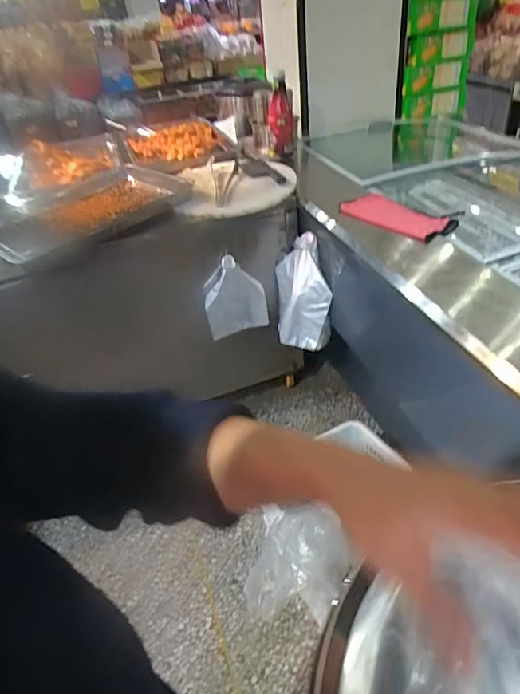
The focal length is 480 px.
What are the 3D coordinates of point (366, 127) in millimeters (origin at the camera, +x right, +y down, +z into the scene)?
(439, -907, 1991)

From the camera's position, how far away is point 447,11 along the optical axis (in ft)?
6.555

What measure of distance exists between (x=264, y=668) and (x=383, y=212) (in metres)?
1.227

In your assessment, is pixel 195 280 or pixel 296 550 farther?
pixel 195 280

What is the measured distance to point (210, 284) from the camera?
5.041ft

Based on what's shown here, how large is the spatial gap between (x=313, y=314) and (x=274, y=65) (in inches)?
46.21

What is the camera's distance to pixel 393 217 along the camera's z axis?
127.3 centimetres

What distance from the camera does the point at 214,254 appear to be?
1.488 metres

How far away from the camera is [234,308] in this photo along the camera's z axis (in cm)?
158.8

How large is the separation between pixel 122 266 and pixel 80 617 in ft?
4.285

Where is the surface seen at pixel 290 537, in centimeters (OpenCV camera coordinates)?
(6.9, 43.0, 109.1)

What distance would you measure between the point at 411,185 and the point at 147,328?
1385mm

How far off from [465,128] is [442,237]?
1.147 m

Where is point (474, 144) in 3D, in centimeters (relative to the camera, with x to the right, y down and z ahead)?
(90.6, -85.6, 204.2)

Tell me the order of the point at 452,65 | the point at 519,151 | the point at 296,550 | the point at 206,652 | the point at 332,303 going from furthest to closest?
the point at 452,65 > the point at 519,151 > the point at 332,303 > the point at 206,652 > the point at 296,550

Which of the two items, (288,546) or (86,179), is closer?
(288,546)

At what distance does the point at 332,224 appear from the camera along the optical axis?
137.4 cm

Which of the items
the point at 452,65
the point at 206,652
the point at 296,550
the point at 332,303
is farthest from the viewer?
the point at 452,65

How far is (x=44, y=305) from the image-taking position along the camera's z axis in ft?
4.624

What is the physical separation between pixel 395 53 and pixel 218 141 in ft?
2.757

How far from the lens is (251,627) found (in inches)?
51.50

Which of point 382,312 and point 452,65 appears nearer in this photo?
point 382,312

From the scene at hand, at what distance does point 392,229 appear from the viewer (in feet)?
4.123
